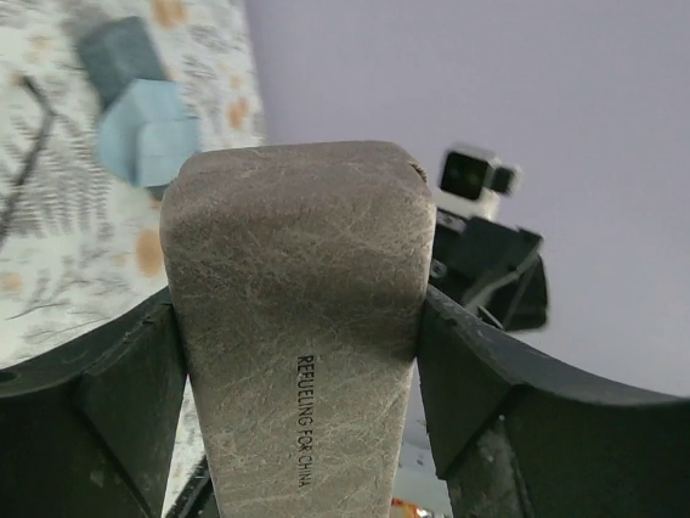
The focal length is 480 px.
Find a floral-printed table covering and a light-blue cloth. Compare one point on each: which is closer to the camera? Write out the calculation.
Floral-printed table covering: pixel (7, 1), depth ~ 32.9 cm
Light-blue cloth: pixel (148, 135), depth ~ 41.7 cm
Depths: 32.9 < 41.7
Closer: floral-printed table covering
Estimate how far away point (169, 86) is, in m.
0.439
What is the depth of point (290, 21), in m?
0.748
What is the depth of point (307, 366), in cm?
13.0
